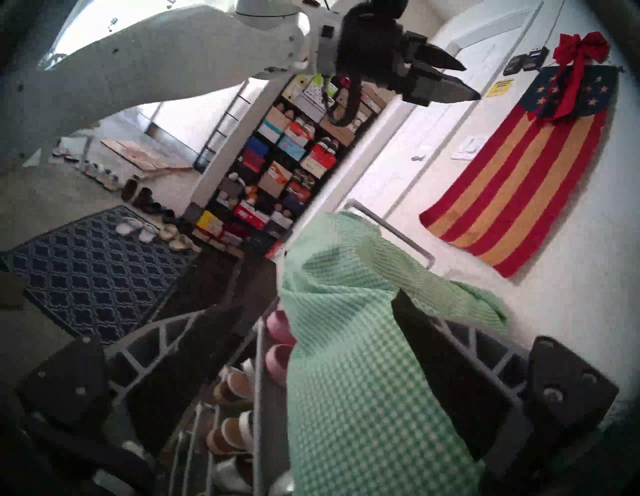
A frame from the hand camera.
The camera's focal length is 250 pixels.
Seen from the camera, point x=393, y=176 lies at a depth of 1.32m.
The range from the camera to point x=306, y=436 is 0.17m.
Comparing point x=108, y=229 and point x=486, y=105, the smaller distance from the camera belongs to point x=486, y=105.
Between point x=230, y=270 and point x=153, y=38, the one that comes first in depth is point x=153, y=38.
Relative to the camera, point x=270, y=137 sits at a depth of 1.87m.
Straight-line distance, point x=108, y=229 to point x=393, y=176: 1.79m.
